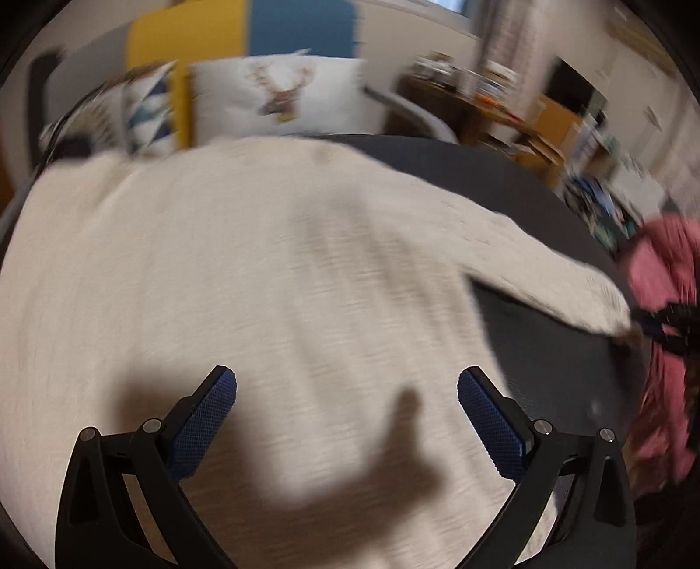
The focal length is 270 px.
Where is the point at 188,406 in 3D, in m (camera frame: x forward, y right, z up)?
(0.074, -0.053, -0.039)

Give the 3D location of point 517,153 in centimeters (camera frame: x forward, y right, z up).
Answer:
(92.7, 78.7, 63.4)

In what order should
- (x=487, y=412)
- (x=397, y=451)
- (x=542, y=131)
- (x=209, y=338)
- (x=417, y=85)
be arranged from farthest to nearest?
(x=542, y=131), (x=417, y=85), (x=209, y=338), (x=397, y=451), (x=487, y=412)

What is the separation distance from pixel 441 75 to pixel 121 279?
133.0cm

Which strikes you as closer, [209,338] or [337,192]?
[209,338]

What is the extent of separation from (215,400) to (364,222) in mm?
177

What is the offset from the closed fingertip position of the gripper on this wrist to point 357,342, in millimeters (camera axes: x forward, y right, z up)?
(24, 7, 6)

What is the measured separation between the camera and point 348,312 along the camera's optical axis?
167mm

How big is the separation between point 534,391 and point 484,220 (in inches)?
7.02

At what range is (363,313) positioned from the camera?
168 millimetres

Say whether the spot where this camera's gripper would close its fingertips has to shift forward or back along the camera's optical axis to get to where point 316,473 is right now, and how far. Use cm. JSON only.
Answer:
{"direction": "back", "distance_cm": 2.3}

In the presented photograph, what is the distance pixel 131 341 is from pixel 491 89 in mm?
1473

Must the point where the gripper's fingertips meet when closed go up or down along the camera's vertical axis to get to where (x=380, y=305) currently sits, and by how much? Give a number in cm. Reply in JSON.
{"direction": "up", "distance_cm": 2.6}

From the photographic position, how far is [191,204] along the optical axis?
0.211 m

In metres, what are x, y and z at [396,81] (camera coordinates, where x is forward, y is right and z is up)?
(0.995, 0.247, 1.020)

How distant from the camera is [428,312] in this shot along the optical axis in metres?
0.176

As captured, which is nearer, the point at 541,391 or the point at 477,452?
the point at 477,452

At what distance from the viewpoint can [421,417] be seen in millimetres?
130

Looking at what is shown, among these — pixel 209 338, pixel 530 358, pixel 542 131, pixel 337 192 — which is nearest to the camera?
pixel 209 338

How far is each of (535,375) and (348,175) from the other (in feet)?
0.841

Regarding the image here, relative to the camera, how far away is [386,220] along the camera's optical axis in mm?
222

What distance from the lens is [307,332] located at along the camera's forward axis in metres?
0.155

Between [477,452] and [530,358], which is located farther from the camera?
[530,358]

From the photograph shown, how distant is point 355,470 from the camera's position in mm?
110

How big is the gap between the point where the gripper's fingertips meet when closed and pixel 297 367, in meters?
0.028

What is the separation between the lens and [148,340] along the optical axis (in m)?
0.133

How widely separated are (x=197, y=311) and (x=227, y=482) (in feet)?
0.340
